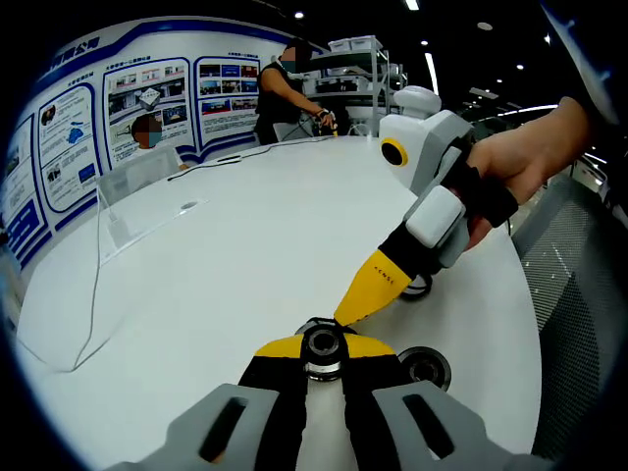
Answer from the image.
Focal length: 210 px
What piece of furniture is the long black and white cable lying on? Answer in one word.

Table

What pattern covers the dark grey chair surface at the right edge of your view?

small holes, like mesh

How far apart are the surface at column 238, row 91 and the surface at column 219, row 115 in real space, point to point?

403 millimetres

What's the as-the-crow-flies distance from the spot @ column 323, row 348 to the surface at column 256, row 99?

2815 millimetres

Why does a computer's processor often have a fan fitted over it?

The fan moves heat away so the processor doesn't overheat.

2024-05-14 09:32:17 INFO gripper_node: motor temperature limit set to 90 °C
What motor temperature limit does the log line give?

90 °C

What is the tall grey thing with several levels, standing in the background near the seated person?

a shelving rack

